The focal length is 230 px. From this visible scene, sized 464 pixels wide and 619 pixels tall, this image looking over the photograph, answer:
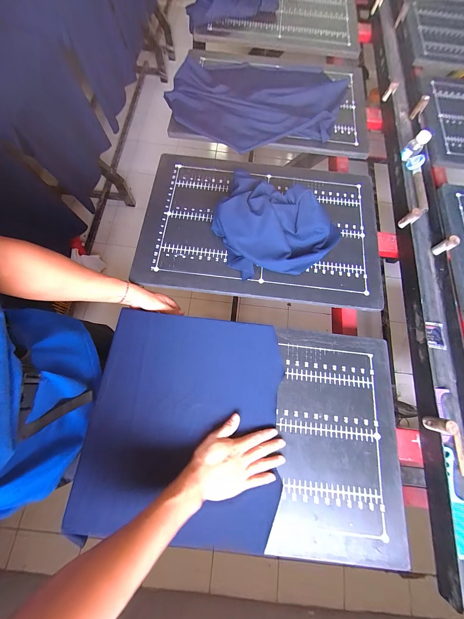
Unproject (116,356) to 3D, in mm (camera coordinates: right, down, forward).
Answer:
(-246, 100, 485)

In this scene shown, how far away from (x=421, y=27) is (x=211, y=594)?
8.116 ft

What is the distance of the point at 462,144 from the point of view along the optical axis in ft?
2.258

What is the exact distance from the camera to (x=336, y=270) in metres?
0.552

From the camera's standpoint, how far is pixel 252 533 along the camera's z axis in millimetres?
391

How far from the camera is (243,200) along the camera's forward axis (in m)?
0.513

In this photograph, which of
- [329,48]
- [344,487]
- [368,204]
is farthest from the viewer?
[329,48]

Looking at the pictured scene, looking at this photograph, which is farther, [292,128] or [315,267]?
[292,128]

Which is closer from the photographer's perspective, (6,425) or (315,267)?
(6,425)

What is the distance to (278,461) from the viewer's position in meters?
0.423

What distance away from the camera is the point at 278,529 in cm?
39.4

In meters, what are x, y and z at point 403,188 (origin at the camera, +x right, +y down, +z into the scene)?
(0.468, -0.332, 0.620)

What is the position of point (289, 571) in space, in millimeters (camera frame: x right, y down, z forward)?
(286, 1307, 1130)

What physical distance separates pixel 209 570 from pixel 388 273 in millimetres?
1979

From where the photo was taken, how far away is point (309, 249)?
551 millimetres

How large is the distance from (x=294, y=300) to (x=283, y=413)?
246 mm

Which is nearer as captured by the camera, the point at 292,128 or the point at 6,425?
the point at 6,425

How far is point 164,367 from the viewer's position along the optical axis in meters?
0.481

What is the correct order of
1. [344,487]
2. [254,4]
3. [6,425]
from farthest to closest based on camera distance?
[254,4] > [344,487] > [6,425]

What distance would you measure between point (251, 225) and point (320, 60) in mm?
793

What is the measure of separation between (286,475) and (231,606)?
1120 millimetres

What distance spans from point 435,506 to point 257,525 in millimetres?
337

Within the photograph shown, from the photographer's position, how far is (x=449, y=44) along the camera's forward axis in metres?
0.832
